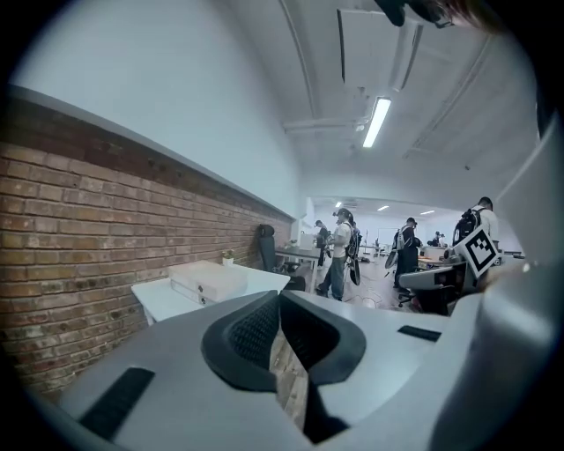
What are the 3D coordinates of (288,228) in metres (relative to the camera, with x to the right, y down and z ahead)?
(0.244, 0.069, 3.185)

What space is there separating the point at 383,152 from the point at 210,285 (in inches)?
168.16

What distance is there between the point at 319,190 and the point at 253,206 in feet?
7.608

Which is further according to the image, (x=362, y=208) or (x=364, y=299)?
(x=362, y=208)

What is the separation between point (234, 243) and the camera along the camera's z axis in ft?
4.124

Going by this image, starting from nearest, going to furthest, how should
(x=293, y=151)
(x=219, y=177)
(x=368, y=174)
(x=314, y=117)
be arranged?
(x=219, y=177), (x=314, y=117), (x=293, y=151), (x=368, y=174)

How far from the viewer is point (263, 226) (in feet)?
5.288

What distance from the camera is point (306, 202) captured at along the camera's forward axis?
133.38 inches

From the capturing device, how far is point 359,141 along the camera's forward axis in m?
2.369

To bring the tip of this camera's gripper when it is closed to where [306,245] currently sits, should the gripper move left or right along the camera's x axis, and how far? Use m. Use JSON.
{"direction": "right", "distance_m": 0.544}

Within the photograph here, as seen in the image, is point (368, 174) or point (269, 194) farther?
point (368, 174)

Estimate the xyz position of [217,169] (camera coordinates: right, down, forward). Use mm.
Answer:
(-399, -368, 787)

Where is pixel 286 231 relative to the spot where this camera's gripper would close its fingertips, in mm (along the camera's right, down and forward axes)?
(185, 74, 2941)

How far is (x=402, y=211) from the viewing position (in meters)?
4.452

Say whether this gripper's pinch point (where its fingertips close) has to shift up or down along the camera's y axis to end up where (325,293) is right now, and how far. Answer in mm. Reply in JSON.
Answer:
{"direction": "down", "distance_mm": 1232}

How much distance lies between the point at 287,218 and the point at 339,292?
186.4 cm

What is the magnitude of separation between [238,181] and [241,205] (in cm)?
35.1

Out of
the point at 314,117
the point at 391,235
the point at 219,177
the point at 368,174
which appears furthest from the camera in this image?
the point at 391,235

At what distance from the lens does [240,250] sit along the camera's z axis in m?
1.350

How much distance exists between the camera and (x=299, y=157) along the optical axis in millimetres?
3157

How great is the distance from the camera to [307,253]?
2.157 m

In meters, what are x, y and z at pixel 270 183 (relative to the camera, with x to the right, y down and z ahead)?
(-0.095, -0.539, 1.652)

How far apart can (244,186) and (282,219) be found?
1.654 meters

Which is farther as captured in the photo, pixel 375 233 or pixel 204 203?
pixel 375 233

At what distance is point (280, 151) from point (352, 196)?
85.22 inches

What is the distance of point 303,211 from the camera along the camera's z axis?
341.8 cm

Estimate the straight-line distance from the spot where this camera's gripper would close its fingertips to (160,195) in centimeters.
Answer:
82.4
